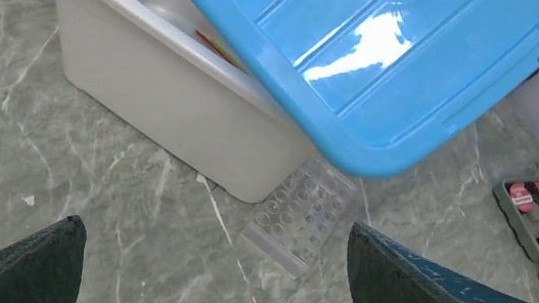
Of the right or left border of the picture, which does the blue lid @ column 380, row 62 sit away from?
left
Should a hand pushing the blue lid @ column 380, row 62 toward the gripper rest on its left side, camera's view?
no
